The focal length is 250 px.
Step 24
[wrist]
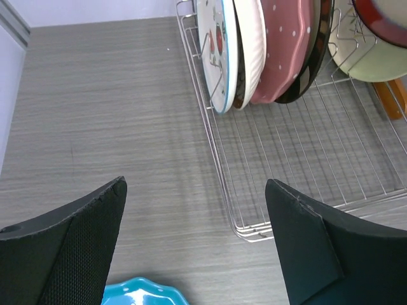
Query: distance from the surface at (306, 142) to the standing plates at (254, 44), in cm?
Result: 20.4 cm
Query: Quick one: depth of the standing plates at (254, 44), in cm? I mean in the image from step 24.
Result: 26.2 cm
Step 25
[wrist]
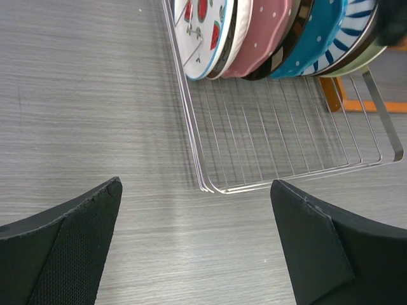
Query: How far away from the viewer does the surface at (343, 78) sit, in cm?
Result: 52.9 cm
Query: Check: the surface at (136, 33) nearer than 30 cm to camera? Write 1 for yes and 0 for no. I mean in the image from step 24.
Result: 0
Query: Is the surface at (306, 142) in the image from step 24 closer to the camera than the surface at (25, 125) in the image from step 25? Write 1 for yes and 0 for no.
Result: 0
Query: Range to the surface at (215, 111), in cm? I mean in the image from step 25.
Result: 42.5 cm
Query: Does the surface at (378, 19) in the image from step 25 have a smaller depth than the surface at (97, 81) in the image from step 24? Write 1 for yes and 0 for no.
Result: 1
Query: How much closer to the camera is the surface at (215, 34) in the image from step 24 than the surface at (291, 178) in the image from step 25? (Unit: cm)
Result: 5.7 cm
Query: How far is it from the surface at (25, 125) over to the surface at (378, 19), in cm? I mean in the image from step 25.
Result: 50.4 cm
